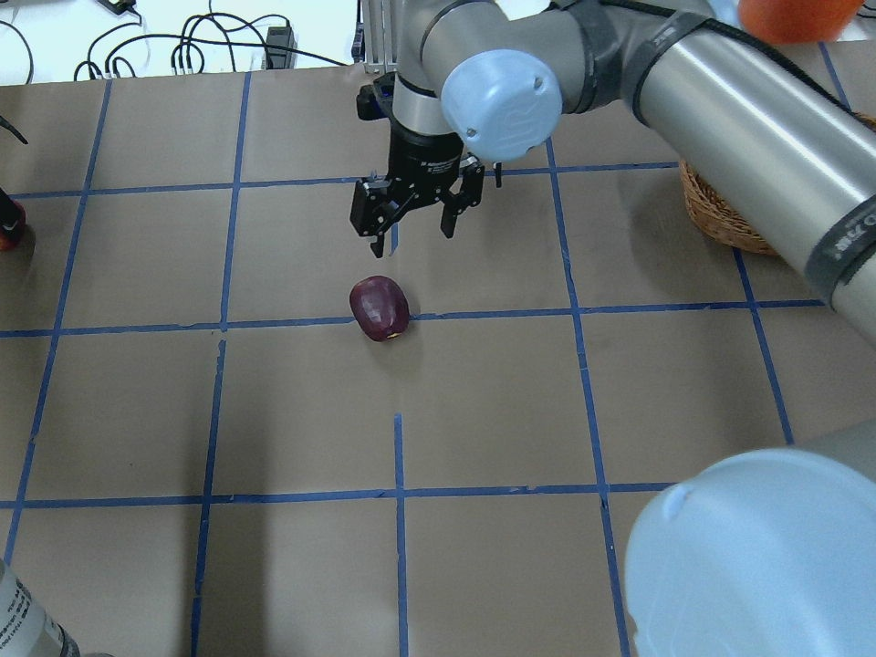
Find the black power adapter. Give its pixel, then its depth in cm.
(276, 58), 116.9 cm
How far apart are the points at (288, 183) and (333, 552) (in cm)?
54.8
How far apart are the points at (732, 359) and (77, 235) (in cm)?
95.0
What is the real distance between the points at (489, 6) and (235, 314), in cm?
55.6
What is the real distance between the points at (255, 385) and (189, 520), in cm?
18.9
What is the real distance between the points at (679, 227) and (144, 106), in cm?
87.7
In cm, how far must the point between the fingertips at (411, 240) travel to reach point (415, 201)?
8.5
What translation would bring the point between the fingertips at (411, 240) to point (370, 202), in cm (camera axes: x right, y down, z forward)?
-4.7, -2.7, -9.5
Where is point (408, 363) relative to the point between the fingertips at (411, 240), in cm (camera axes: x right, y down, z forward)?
0.0, 15.1, 10.2
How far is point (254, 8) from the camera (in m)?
1.273
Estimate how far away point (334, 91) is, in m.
1.058
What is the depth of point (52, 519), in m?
0.798
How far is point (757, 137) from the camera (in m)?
0.364
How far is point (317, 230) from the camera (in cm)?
95.0
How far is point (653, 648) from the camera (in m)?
0.261
